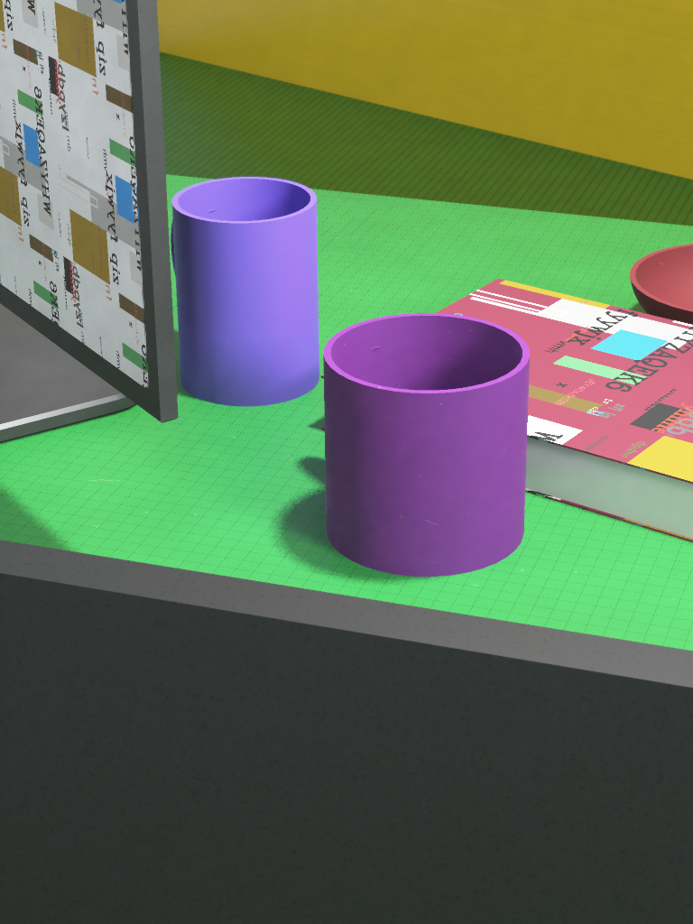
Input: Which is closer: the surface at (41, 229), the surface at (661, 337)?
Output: the surface at (41, 229)
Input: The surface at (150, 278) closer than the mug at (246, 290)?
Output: yes
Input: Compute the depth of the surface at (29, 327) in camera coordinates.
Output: 108 centimeters
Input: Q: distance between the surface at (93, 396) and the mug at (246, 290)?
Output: 9 centimeters
